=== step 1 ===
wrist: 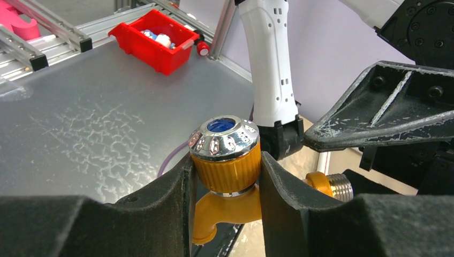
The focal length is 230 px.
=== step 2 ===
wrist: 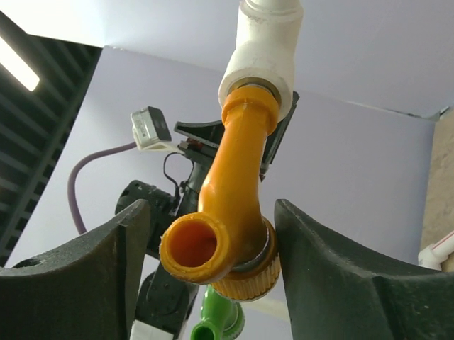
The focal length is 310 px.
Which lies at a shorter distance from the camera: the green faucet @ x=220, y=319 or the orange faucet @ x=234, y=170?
The orange faucet
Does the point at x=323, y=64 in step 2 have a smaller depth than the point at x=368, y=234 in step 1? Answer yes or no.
No
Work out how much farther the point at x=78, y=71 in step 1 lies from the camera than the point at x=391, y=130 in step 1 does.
Around 37.8 cm
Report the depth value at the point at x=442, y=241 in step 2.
Around 56.5 cm
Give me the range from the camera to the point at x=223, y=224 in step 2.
Around 11.0 cm
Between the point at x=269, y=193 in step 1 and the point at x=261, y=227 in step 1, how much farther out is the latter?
Around 32.7 cm
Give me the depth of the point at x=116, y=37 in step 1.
Around 55.8 cm
